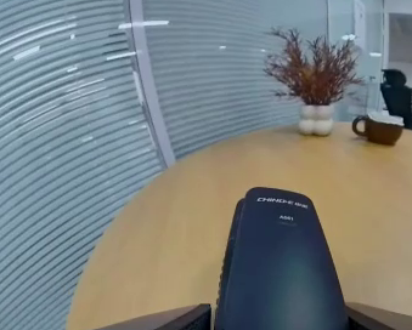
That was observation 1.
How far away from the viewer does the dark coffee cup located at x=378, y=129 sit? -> I'd estimate 30.8 cm.
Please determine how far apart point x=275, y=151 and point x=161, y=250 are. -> They're about 29.7 cm apart.
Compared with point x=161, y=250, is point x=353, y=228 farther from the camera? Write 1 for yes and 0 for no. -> 0
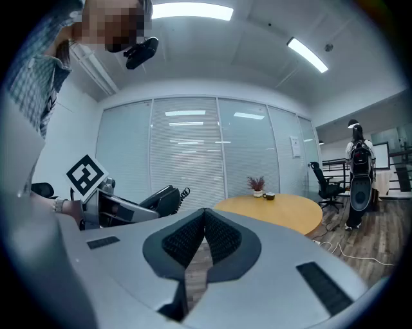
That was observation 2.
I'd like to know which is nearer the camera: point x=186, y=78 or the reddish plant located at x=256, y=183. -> The reddish plant located at x=256, y=183 is nearer.
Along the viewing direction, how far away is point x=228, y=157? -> Point x=228, y=157 sits about 141.1 cm away.
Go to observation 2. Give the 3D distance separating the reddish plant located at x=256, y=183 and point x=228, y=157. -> Estimated: 54.3 cm.
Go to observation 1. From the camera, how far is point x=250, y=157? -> Its depth is about 37.0 cm.
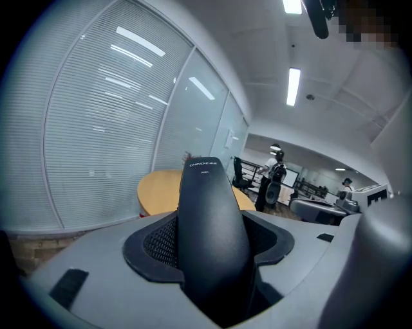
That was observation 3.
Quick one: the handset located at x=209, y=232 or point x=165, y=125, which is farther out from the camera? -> Point x=165, y=125, by depth.
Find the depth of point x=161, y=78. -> Maybe 72.1 cm.
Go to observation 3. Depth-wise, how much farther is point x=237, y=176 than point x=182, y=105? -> Estimated 135.8 cm.
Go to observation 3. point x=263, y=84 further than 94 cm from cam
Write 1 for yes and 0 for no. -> 1
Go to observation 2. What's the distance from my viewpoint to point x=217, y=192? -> Somewhere near 134.7 cm.
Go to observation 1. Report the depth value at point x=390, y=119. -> Somewhere near 30.2 cm.
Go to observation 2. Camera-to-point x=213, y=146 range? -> Looks like 139.5 cm.
